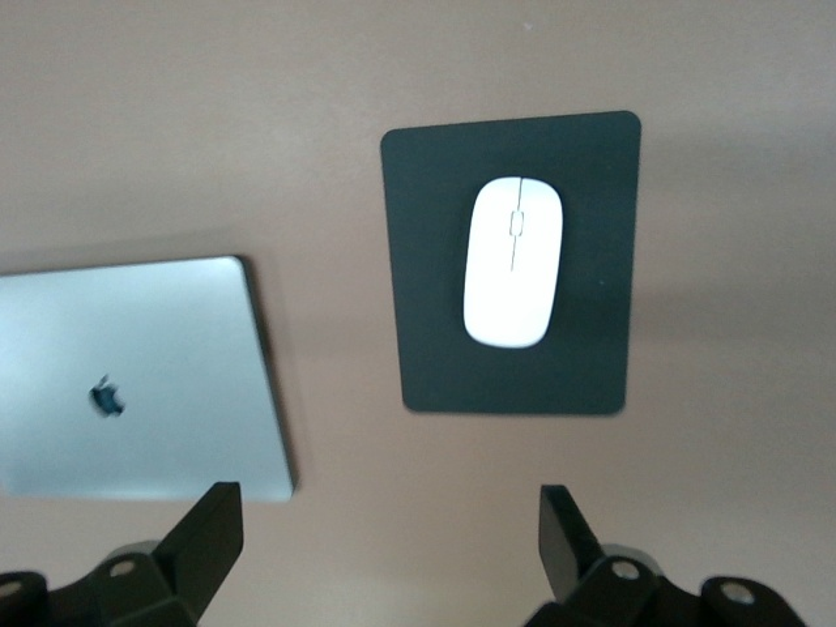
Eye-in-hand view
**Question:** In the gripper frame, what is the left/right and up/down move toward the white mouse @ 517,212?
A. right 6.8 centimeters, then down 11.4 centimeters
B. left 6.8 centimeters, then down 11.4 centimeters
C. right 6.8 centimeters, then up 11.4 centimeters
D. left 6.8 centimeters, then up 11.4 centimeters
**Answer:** C. right 6.8 centimeters, then up 11.4 centimeters

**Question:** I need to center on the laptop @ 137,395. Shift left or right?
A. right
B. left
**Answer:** B. left

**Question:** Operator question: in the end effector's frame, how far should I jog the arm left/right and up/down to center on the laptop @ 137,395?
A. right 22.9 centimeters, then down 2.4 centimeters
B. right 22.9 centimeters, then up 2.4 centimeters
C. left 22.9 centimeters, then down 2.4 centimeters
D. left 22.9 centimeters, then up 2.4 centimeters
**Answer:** C. left 22.9 centimeters, then down 2.4 centimeters

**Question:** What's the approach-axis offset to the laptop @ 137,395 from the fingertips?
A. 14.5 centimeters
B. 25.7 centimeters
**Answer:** B. 25.7 centimeters

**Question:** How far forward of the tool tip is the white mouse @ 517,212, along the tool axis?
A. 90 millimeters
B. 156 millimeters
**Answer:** B. 156 millimeters

